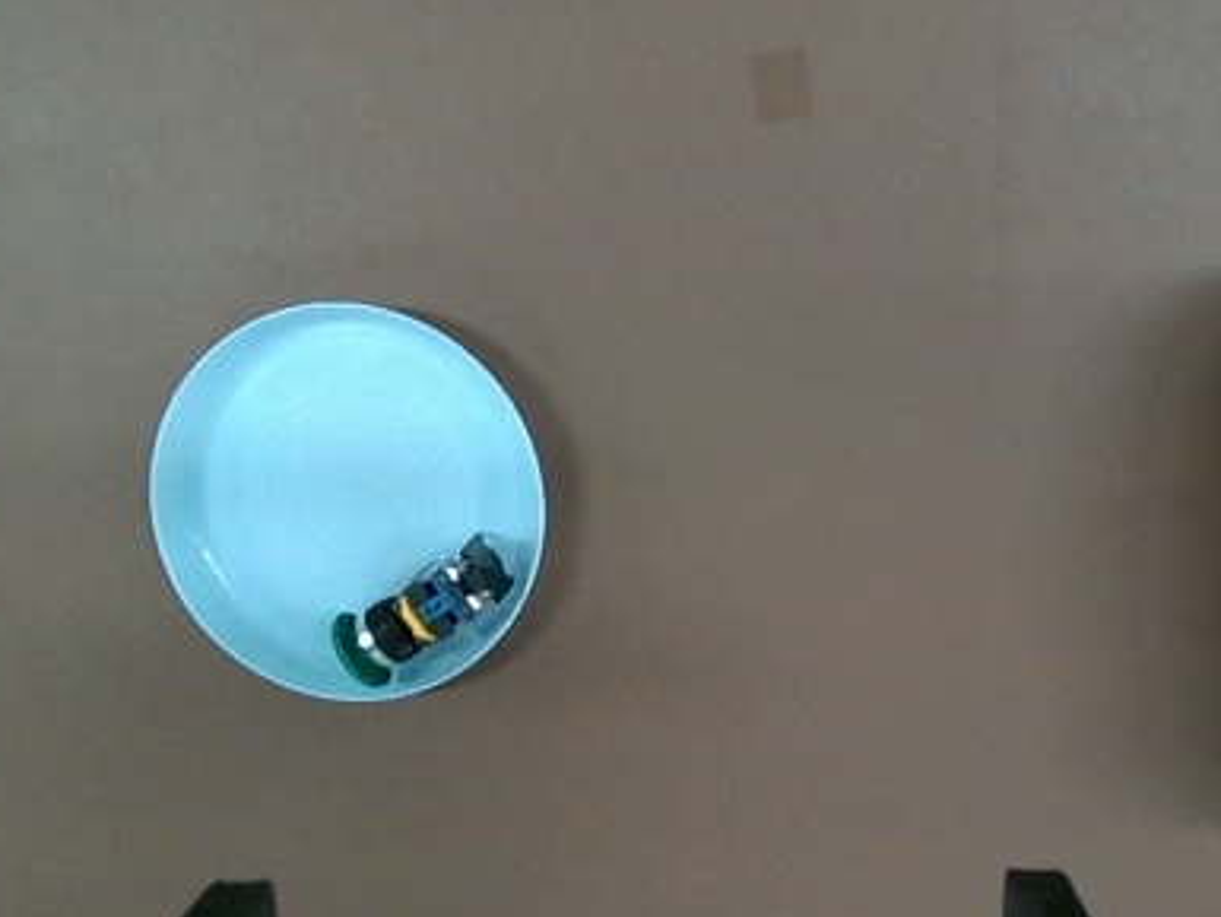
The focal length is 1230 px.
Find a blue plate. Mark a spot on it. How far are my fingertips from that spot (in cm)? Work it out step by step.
Where the fingertips would meet: at (649, 900), depth ~ 16.4 cm
Blue plate: at (331, 452), depth ~ 56.9 cm
Ahead = object depth - fingertip depth = 56.9 - 16.4 = 40.5 cm
Right of the fingertips ~ -17.3 cm
Down from the fingertips ~ -5.5 cm
Total distance = sqrt(ahead**2 + right**2 + down**2) = sqrt(40.5**2 + (-17.3)**2 + (-5.5)**2) = 44.4 cm
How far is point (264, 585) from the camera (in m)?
0.581
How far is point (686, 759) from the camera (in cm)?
58.0
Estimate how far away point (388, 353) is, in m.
0.559
